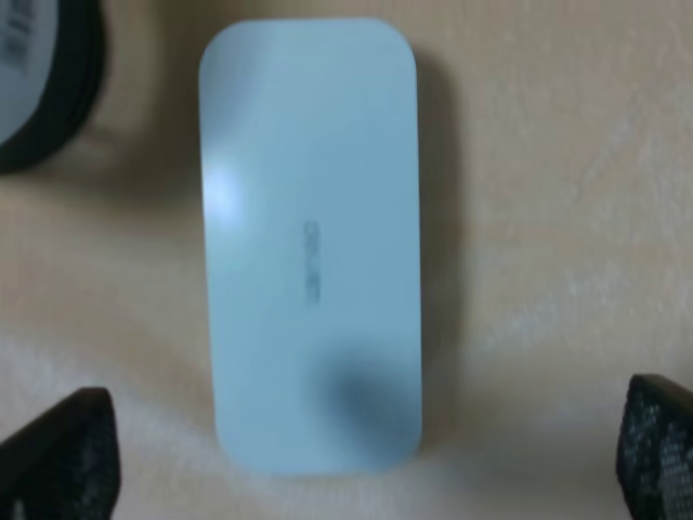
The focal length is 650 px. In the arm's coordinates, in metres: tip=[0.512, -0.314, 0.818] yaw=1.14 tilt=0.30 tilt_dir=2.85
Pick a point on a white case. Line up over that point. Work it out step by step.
White case: at (309, 244)
Where the gripper would land: (369, 348)
Offset right in the image ≈ -0.016 m
Offset up in the image ≈ 0.030 m
Image right, in the arm's axes = (cos(yaw), sin(yaw)) = (cos(1.14), sin(1.14)) = (0.418, 0.909)
Image up, in the arm's axes = (-sin(yaw), cos(yaw)) = (-0.909, 0.418)
Move = offset right × image right + offset up × image up = -0.016 × (0.418, 0.909) + 0.030 × (-0.909, 0.418) = (-0.034, -0.002) m
Target = tip + move = (0.512, -0.314) + (-0.034, -0.002) = (0.478, -0.316) m
Distance to move = √((-0.034)² + (-0.002)²) = 0.034 m
Lined up before the move (within 0.02 m)? 0.034 ≥ 0.02, so no
